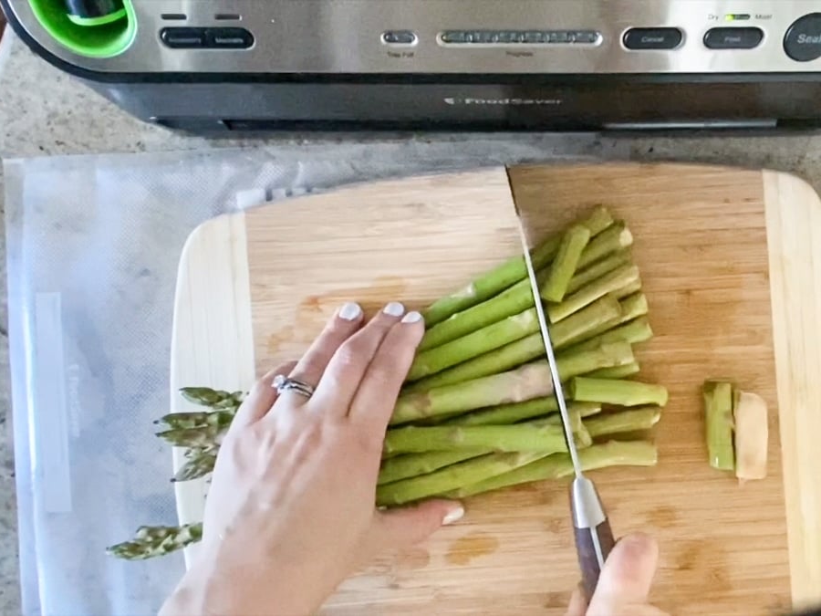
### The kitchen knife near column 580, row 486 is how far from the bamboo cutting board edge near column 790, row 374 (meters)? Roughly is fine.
0.13m

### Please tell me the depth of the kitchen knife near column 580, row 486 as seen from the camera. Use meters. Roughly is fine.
0.70m

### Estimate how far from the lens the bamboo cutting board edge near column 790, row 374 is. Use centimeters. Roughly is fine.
75cm

